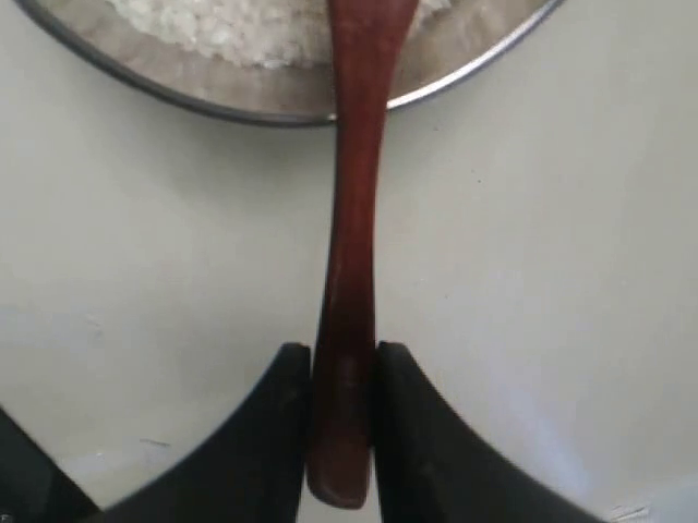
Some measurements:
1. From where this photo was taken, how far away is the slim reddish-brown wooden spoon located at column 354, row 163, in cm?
About 10 cm
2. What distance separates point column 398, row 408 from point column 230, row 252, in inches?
About 6 in
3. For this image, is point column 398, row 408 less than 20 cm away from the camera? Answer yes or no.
Yes
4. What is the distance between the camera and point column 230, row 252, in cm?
About 23 cm
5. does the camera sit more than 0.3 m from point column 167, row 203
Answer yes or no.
No
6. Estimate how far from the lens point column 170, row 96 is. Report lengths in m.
About 0.11 m
